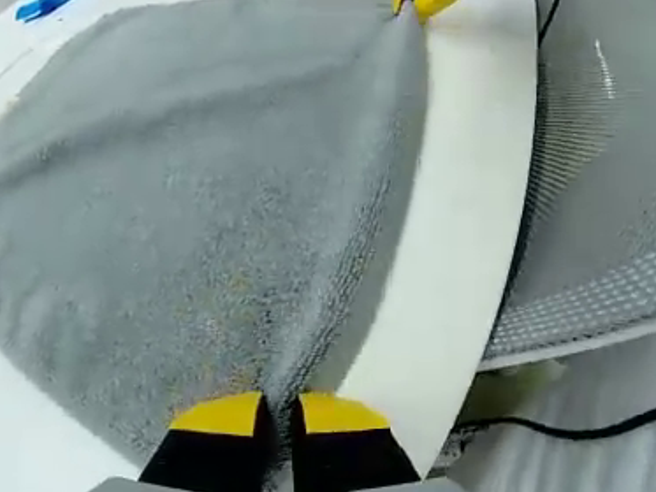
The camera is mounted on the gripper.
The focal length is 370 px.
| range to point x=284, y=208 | 158mm. |
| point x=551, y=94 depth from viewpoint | 213mm. |
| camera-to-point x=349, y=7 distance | 261mm. |
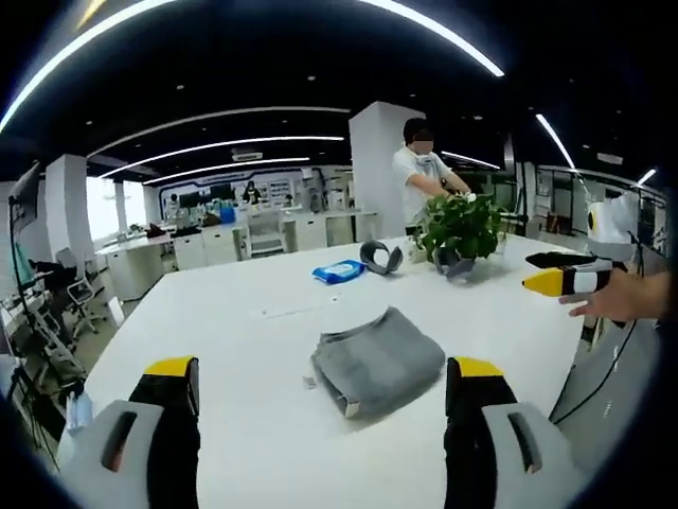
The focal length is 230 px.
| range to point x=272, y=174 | 5544mm. |
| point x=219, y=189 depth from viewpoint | 5175mm. |
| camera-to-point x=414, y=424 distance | 228mm. |
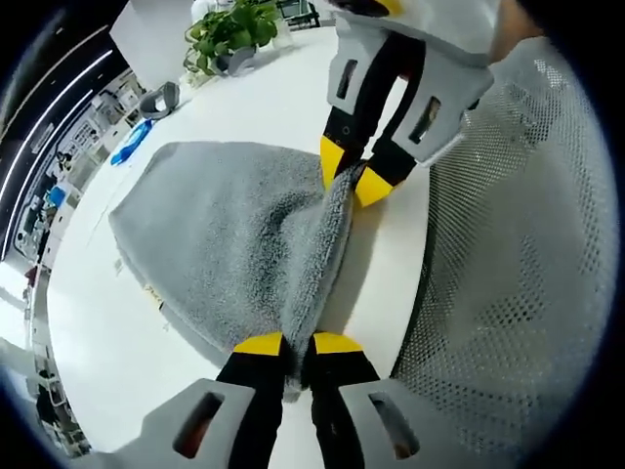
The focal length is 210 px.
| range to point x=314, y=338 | 95mm. |
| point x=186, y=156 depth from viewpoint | 228mm. |
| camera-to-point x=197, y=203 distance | 182mm. |
